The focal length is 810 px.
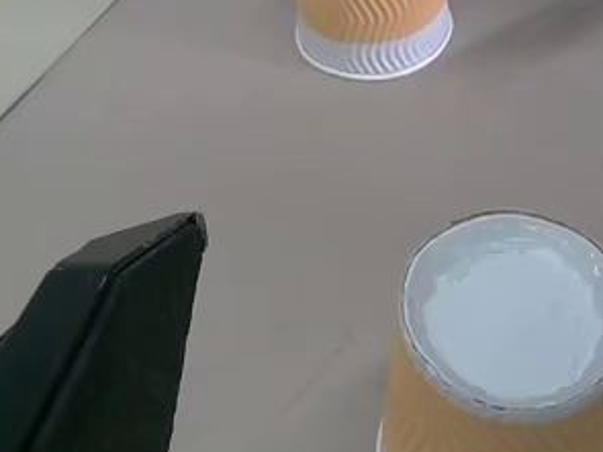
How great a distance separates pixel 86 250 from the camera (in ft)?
0.29

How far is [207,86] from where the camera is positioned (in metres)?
0.35

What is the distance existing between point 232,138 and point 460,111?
0.09 metres

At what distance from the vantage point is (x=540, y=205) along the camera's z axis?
287mm

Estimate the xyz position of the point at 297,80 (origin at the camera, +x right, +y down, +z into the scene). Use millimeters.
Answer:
(-1, -62, 347)

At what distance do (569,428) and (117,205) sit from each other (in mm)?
204

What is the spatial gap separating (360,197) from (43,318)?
23.3 centimetres

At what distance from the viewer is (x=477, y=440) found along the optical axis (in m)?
0.17

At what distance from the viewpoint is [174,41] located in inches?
14.69

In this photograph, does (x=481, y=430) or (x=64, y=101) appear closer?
(x=481, y=430)

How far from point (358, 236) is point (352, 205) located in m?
0.01

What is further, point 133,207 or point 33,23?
point 33,23

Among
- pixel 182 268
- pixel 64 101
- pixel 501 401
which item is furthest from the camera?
pixel 64 101

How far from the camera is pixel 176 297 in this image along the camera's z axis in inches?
3.81

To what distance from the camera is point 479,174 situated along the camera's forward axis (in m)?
0.30

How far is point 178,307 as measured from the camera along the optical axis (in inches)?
3.86

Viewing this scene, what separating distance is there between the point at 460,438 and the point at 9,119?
0.26 m

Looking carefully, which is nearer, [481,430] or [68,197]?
[481,430]

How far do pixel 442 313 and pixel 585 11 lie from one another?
23.0 cm

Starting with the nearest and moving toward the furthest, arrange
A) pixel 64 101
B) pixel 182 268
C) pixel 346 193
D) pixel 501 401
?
1. pixel 182 268
2. pixel 501 401
3. pixel 346 193
4. pixel 64 101

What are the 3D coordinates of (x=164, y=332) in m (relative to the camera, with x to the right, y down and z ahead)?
(-0.015, 0.012, 0.091)

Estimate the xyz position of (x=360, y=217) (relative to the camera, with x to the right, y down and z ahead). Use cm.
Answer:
(2.2, -0.3, 29.7)

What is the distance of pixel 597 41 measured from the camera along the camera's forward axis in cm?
33.5
